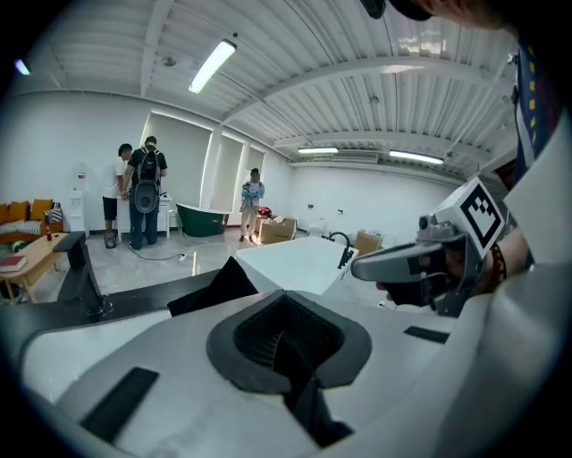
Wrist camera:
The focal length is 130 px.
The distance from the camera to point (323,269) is 106 centimeters.
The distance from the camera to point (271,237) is 323 centimeters.
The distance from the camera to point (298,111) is 229 centimeters.
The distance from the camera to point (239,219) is 424 centimeters.
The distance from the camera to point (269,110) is 238 centimeters.
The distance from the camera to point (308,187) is 500 centimeters.
